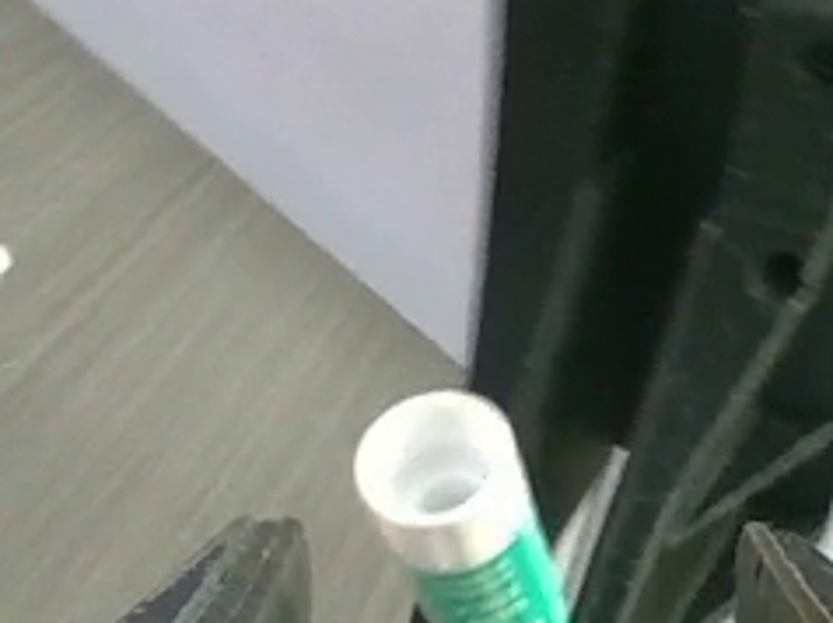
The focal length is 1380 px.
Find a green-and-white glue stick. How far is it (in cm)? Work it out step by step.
Location: (446, 488)
Endpoints: (419, 598), (539, 534)
Size in pixels = √((539 − 419)² + (598 − 534)²) = 136 px
Physical size ≈ 1.7 cm
Distance from the camera = focal length × physical size ÷ size in pixels = 1380 × 1.7 ÷ 136 = 17.2 cm
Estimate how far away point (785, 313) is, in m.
0.208
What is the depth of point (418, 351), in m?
0.837
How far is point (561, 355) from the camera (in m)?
0.225
